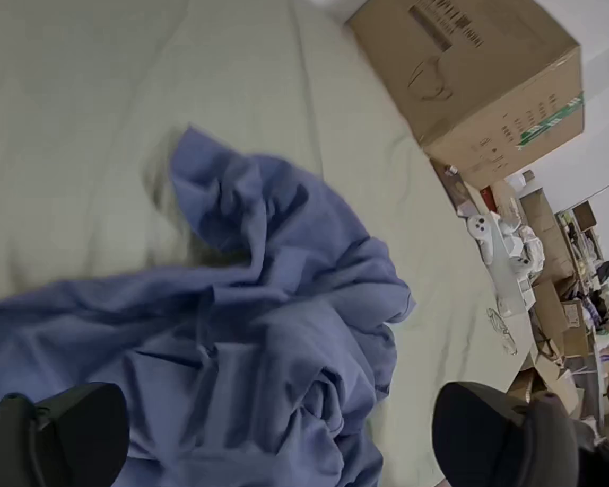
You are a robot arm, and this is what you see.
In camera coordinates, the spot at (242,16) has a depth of 42 centimetres.
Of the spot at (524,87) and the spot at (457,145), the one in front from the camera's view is the spot at (524,87).
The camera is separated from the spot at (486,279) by 66 centimetres.
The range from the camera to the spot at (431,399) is 34 centimetres.
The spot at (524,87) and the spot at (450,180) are 32 centimetres apart.
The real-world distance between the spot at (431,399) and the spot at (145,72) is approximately 50 centimetres.
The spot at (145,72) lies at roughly 24 centimetres from the camera.
